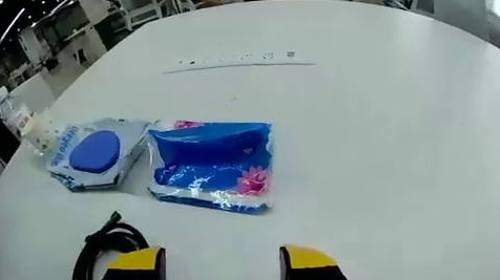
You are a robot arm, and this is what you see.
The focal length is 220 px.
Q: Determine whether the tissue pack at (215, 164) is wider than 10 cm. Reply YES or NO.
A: NO
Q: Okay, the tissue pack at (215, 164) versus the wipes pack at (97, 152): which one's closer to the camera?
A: the tissue pack
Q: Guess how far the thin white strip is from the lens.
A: 37.2 cm
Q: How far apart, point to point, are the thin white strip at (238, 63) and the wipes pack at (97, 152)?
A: 27.8 cm
